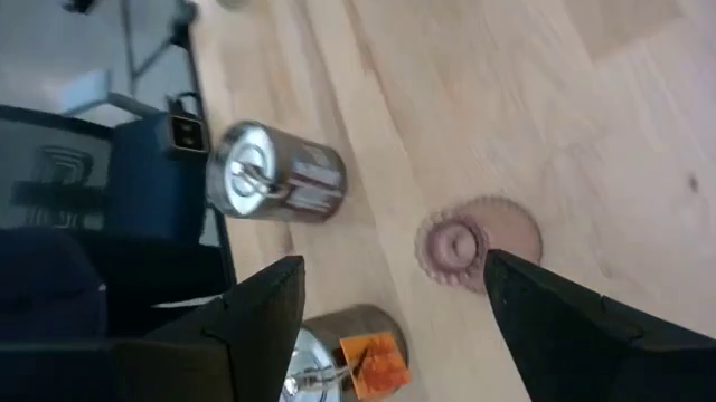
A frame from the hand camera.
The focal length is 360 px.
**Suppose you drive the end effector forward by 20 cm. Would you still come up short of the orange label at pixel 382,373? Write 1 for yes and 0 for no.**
0

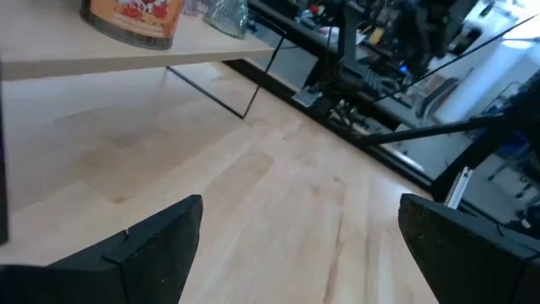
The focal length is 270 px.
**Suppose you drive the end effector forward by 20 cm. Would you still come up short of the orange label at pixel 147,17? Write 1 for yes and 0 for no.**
0

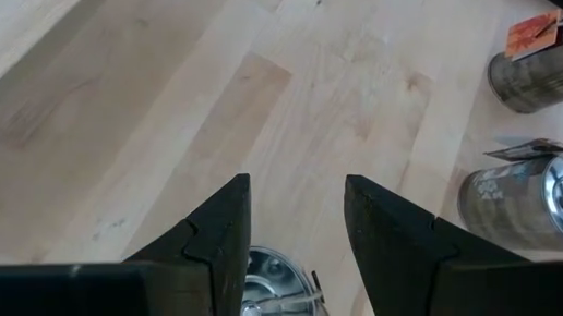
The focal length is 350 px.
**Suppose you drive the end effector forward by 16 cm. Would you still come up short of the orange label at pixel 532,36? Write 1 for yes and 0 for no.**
1

